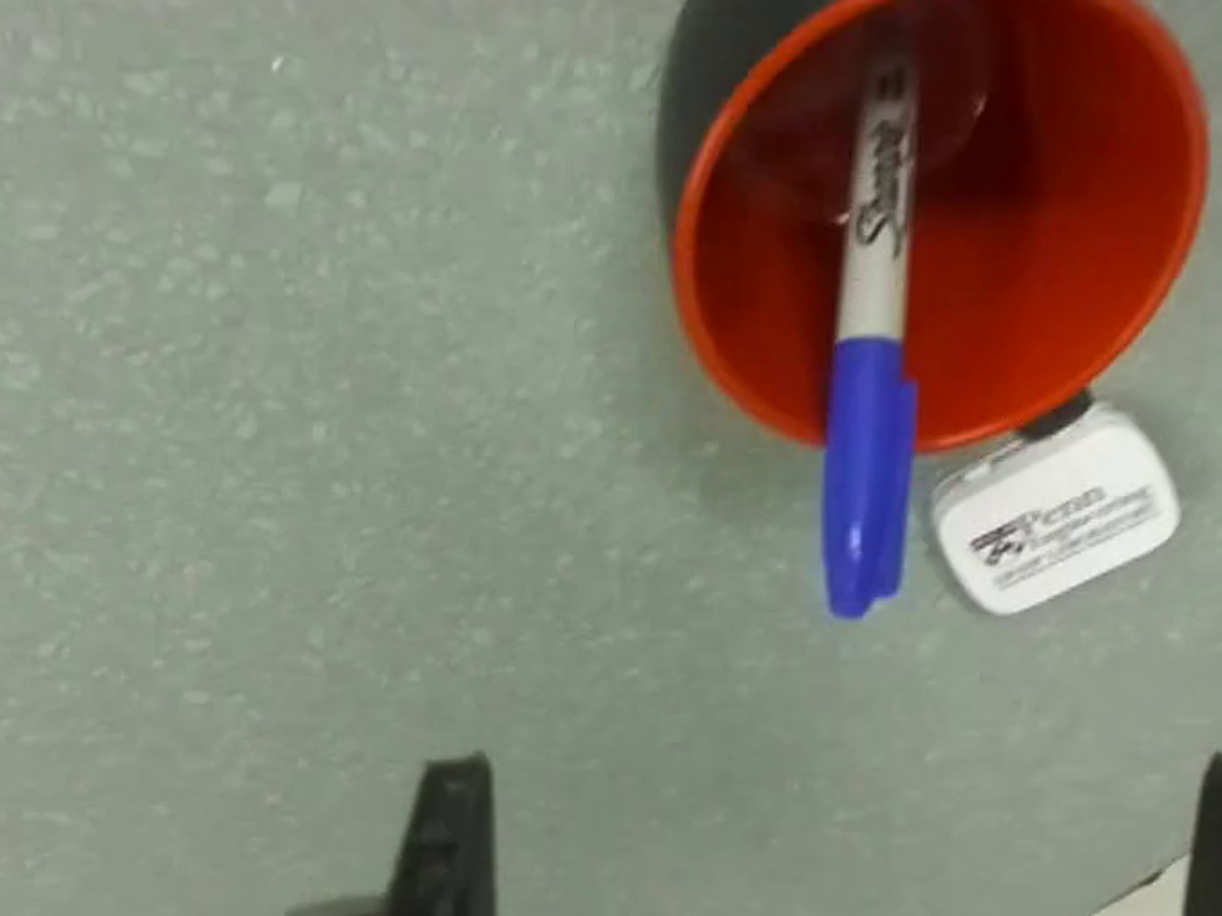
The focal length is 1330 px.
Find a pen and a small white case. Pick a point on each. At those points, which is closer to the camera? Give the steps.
Pen: pixel (871, 333), depth ~ 24.1 cm
Small white case: pixel (1058, 513), depth ~ 35.7 cm
Depths: 24.1 < 35.7
Closer: pen
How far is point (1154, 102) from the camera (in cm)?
21.9
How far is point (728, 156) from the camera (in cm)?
28.9
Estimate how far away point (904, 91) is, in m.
0.248
